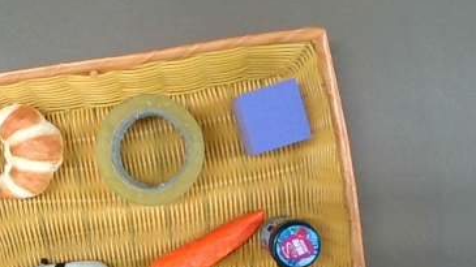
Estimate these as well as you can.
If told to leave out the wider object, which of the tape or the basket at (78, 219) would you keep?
the tape
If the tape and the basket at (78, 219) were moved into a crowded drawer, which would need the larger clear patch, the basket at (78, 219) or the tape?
the basket
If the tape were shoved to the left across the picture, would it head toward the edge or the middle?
the edge
